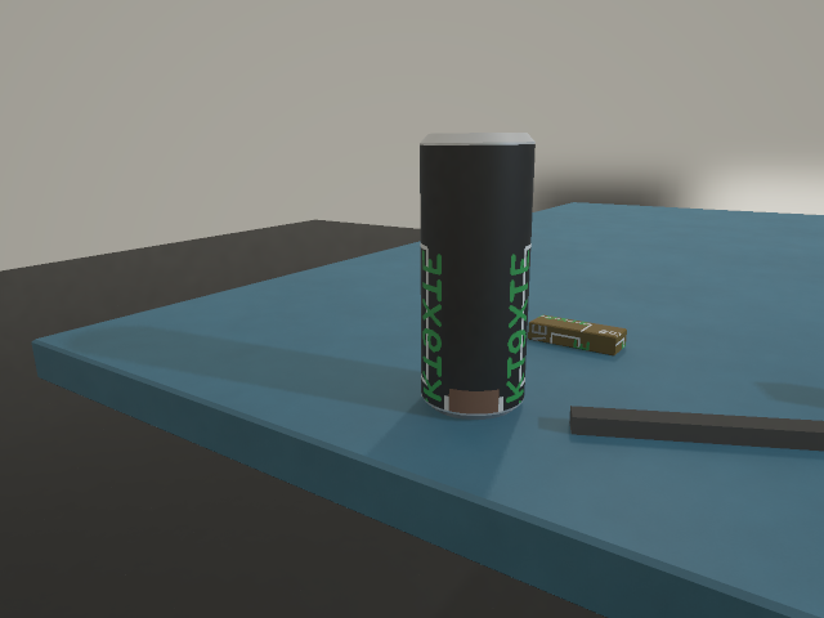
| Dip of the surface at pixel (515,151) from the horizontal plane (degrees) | 90 |
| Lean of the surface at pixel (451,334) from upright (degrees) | 0 |
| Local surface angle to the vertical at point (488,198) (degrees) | 0 |
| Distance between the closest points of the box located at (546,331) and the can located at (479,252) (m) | 0.080 |
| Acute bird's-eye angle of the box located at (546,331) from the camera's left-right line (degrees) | 36 |
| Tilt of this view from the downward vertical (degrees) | 74 |
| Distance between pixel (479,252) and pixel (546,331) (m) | 0.150 |
